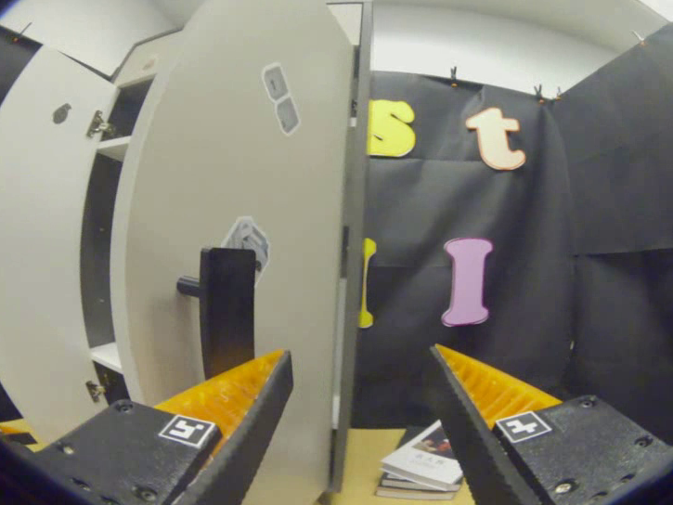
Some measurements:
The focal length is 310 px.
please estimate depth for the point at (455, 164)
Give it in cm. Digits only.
84.5
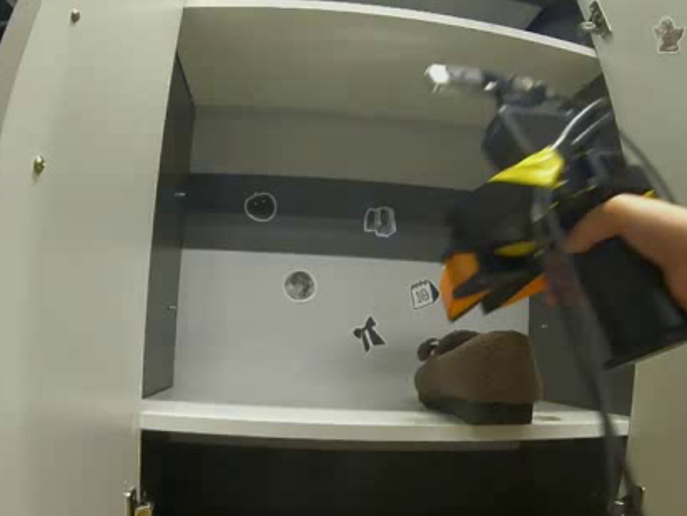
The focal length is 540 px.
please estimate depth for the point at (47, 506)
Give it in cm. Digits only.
22.0
